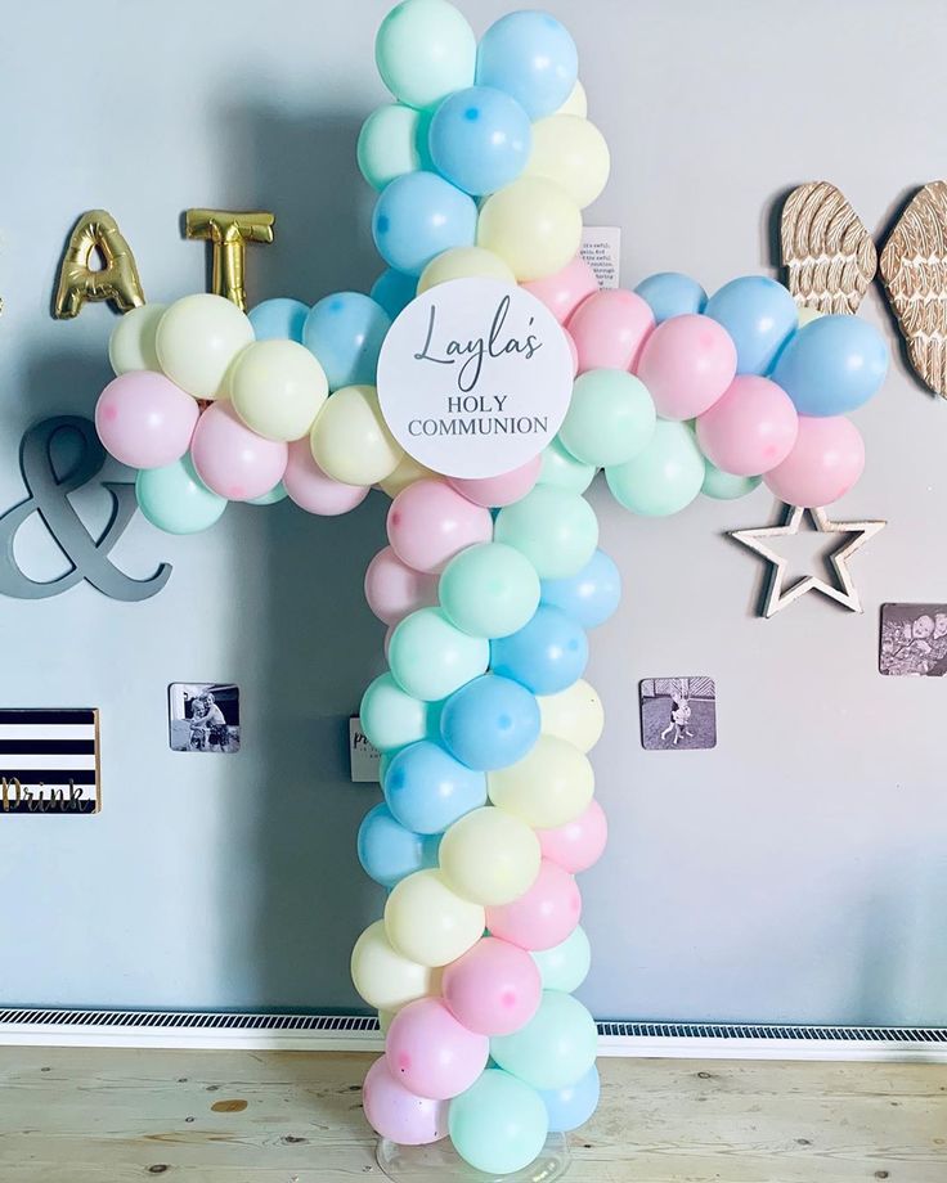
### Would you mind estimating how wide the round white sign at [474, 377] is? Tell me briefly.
My estimate is 0.3 m.

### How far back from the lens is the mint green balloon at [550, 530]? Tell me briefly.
2.2 m from the camera.

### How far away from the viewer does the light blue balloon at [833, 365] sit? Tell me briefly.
Estimated at 2.2 m.

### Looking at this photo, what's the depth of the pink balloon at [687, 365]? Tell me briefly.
Roughly 2.2 m from the viewpoint.

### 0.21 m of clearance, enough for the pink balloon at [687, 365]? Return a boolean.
True

